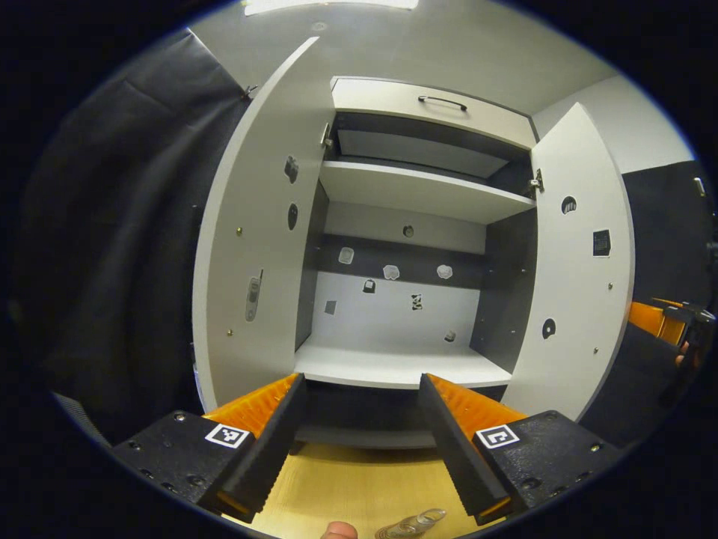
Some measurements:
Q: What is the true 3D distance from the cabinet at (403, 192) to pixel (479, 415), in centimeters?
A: 51.3 centimeters
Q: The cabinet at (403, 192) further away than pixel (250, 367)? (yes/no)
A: Yes
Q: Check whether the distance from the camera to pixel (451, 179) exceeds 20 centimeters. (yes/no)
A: Yes
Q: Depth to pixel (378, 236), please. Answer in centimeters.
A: 65.0 centimeters
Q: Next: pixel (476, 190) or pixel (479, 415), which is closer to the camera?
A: Pixel (479, 415)
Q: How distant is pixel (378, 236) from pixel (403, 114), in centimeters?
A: 36.9 centimeters
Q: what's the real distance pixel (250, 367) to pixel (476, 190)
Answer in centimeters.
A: 50.8 centimeters
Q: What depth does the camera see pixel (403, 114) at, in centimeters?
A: 40.1 centimeters
